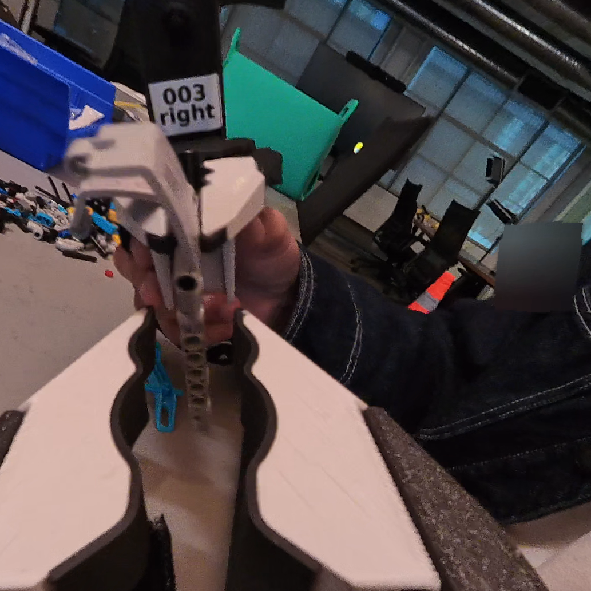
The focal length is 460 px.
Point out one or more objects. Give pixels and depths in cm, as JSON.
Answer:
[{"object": "slim grey perforated beam", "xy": [196, 375], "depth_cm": 16.3}, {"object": "small blue connector", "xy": [159, 396], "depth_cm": 27.9}]

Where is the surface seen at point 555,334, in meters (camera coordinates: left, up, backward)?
(-0.175, -0.033, -0.365)

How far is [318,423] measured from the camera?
0.298 ft

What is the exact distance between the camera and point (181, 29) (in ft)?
0.818

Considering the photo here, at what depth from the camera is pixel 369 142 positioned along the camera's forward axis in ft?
4.539

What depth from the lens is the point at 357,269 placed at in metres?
5.099

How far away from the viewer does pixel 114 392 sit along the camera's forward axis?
9.0 centimetres

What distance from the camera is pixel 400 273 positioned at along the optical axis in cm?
506.3

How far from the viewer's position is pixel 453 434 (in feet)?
1.228

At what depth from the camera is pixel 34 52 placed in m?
0.638
